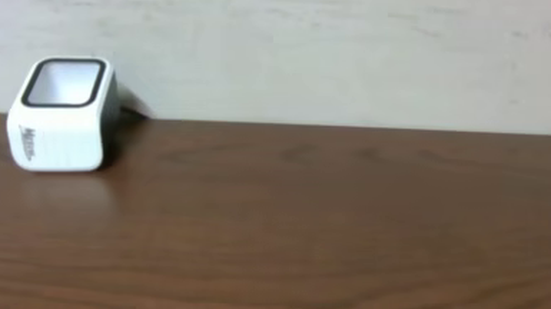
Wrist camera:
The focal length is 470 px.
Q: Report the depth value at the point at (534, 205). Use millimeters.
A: I'd estimate 450 mm.
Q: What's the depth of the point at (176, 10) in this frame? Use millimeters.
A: Depth: 565 mm.
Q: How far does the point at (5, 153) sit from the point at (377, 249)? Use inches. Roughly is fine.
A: Roughly 16 in.
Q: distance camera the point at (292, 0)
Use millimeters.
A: 551 mm from the camera.
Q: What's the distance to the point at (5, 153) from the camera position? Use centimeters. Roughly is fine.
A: 53 cm, roughly.
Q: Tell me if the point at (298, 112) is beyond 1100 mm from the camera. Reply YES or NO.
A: NO
